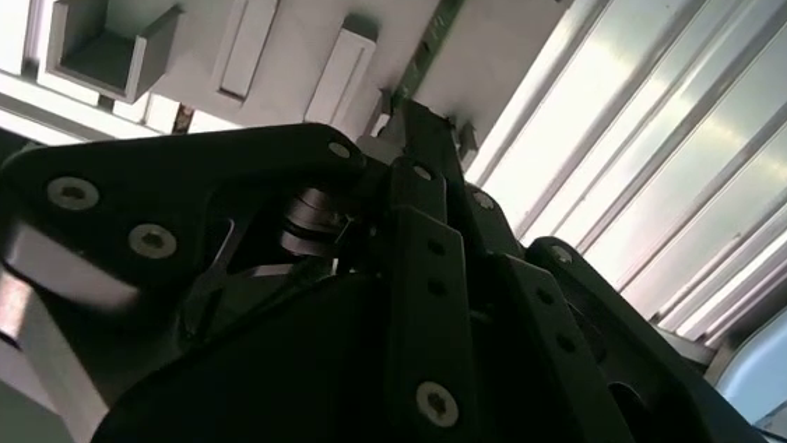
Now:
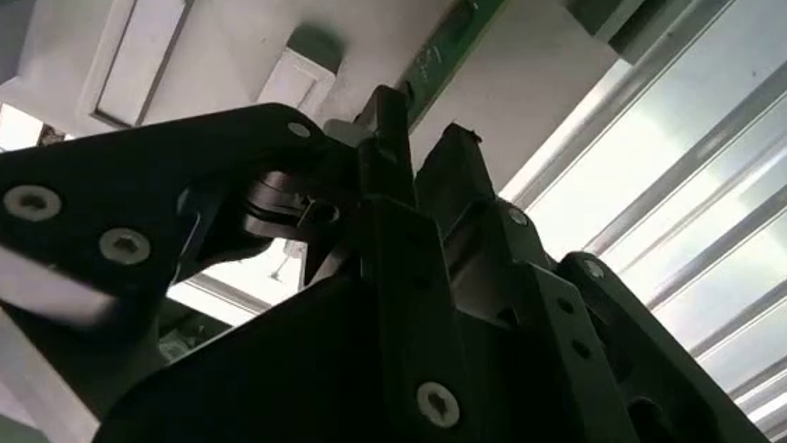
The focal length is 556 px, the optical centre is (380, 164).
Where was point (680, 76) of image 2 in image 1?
[616, 14]
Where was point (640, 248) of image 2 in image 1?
[614, 147]
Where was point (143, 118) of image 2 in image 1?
[248, 91]
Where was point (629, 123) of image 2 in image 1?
[586, 53]
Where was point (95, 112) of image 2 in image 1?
[220, 89]
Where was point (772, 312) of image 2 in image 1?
[727, 188]
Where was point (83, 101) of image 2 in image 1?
[212, 83]
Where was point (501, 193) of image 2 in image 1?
[502, 117]
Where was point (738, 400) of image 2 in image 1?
[719, 267]
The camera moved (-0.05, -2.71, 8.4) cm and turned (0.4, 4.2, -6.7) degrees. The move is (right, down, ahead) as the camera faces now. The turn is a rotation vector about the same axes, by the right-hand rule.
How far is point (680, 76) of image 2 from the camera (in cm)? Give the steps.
In image 1: (616, 14)
Lens distortion: small
With the camera's turn undone = (616, 14) rotated by (-0.4, -4.2, 6.7) degrees = (584, 48)
Disparity in x = 584 - 680 = -96 px
Pixels from centre = 584 - 380 = 204 px
Depth = (focal length · move right - pixels from centre · move ahead) / disparity = (556 · (-0.05) - 204 · 8.4) / (-96) = (-27.8 - 1713.6) / (-96) = -1741.4 / (-96) = 18.1 cm
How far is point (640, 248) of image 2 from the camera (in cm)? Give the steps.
In image 1: (614, 147)
Lens distortion: small
With the camera's turn undone = (614, 147) rotated by (-0.4, -4.2, 6.7) degrees = (568, 176)
Disparity in x = 568 - 640 = -72 px
Pixels from centre = 568 - 380 = 188 px
Depth = (focal length · move right - pixels from centre · move ahead) / disparity = (556 · (-0.05) - 188 · 8.4) / (-72) = (-27.8 - 1579.2) / (-72) = -1607 / (-72) = 22.3 cm
